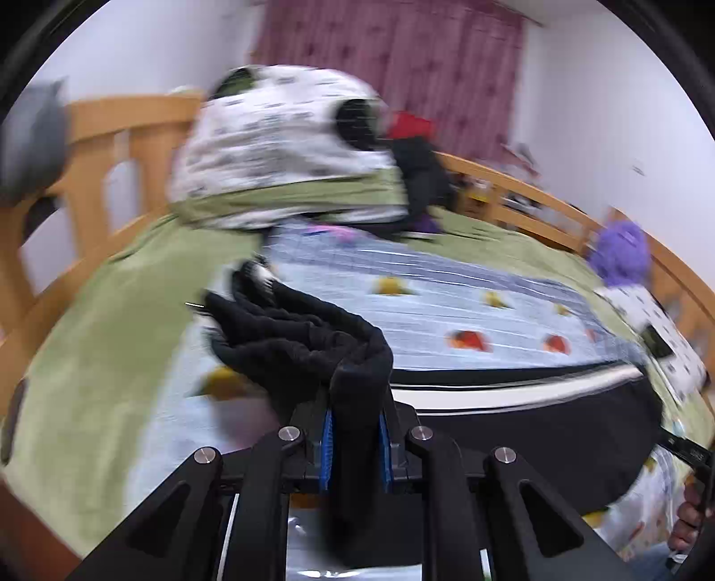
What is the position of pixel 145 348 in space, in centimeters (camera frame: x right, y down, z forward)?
(-29.5, 5.4, 30.8)

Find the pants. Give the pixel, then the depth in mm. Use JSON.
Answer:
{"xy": [514, 429], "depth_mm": 295}

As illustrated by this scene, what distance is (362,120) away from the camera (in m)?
0.56

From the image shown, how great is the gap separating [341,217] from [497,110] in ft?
7.65

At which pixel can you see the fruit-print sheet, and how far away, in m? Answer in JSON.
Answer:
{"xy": [446, 309], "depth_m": 0.498}

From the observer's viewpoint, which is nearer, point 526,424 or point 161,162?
point 526,424

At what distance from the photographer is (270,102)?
1.811ft

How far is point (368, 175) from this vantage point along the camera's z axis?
2.002 feet

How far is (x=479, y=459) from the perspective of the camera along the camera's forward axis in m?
0.07

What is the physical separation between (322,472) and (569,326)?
2.365ft

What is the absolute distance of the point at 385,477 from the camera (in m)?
0.07

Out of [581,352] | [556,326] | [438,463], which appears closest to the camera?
[438,463]

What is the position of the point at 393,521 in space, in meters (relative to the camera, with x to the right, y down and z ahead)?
(0.038, 0.199, 0.203)

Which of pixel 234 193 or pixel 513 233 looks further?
pixel 513 233

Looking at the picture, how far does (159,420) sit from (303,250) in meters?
0.45

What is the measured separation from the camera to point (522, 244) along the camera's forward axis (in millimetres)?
959

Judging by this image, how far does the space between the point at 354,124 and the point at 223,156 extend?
1.115ft

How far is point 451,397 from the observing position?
12.99 inches

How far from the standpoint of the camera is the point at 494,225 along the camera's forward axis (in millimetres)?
1079
